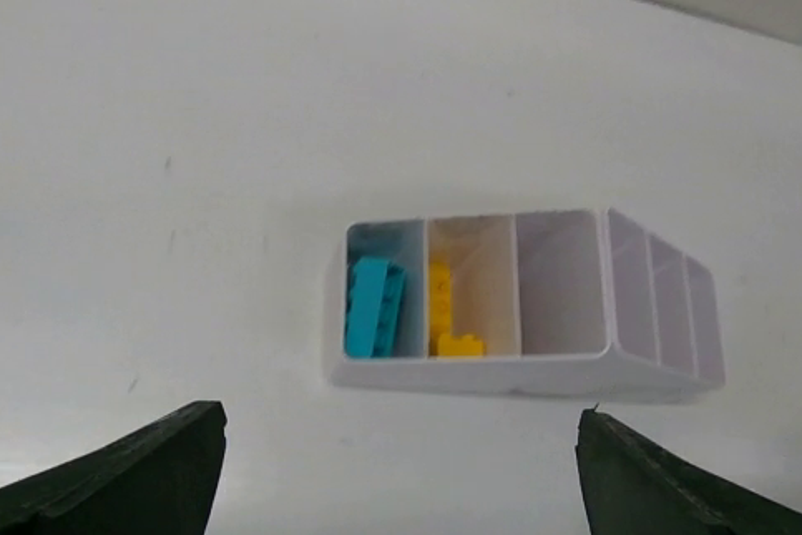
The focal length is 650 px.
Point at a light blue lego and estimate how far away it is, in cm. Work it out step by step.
Pixel: (377, 279)
Edge pixels: (372, 355), (377, 258)
Span in the image = √((377 − 372)² + (355 − 258)²) = 97 px
Real span ≈ 6.0 cm
Depth = focal length × real span / span in the image = 650 × 6.0 / 97 = 40.2 cm
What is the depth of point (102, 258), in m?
0.43
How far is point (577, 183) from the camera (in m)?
0.57
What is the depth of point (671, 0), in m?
0.67
